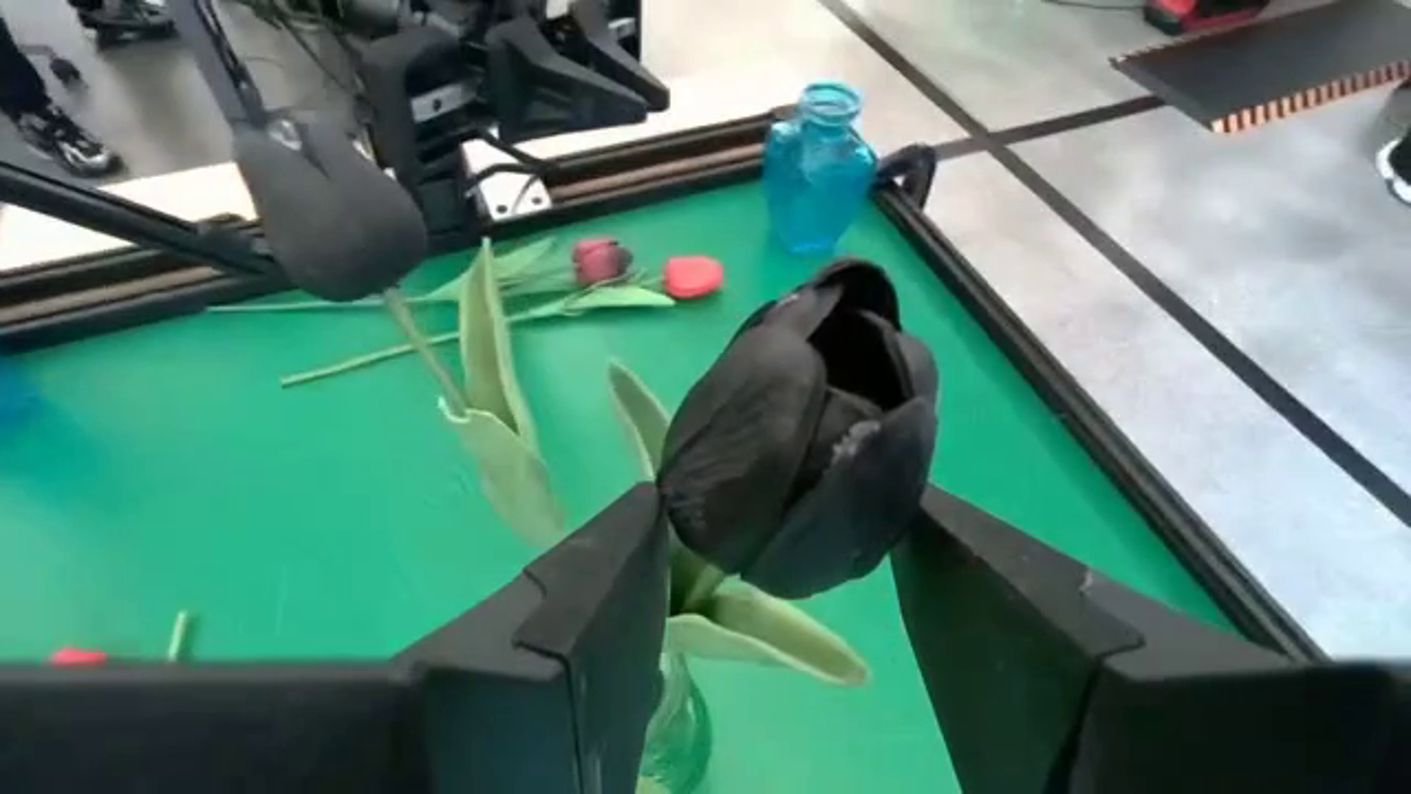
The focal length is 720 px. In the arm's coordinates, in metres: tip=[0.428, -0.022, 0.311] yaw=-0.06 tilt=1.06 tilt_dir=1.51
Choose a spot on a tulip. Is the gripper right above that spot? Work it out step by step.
Tulip: pixel (801, 437)
Where the gripper would land: (773, 513)
Error right in the image ≈ 0.002 m
Error up in the image ≈ -0.001 m
Image right, in the arm's axes = (cos(yaw), sin(yaw)) = (cos(-0.06), sin(-0.06)) = (0.998, -0.060)
Image up, in the arm's axes = (-sin(yaw), cos(yaw)) = (0.060, 0.998)
Move = error right × image right + error up × image up = 0.002 × (0.998, -0.060) + (-0.001) × (0.060, 0.998) = (0.002, -0.001) m
New position = tip + move = (0.428, -0.022) + (0.002, -0.001) = (0.430, -0.023) m
Length of the move = √(0.002² + (-0.001)²) = 0.002 m
Lined up (within 0.02 m)? 0.002 < 0.02, so yes
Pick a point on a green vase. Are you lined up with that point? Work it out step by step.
Green vase: pixel (677, 728)
Where the gripper would land: (773, 513)
Error right in the image ≈ -0.021 m
Error up in the image ≈ 0.030 m (as if seen from straight overhead; perspective puts the point's pixel below the landing spot)
Image right, in the arm's axes = (cos(yaw), sin(yaw)) = (cos(-0.06), sin(-0.06)) = (0.998, -0.060)
Image up, in the arm's axes = (-sin(yaw), cos(yaw)) = (0.060, 0.998)
Move = error right × image right + error up × image up = -0.021 × (0.998, -0.060) + 0.030 × (0.060, 0.998) = (-0.019, 0.031) m
New position = tip + move = (0.428, -0.022) + (-0.019, 0.031) = (0.409, 0.009) m
Length of the move = √((-0.019)² + 0.031²) = 0.036 m
Lined up (within 0.02 m)? 0.036 ≥ 0.02, so no
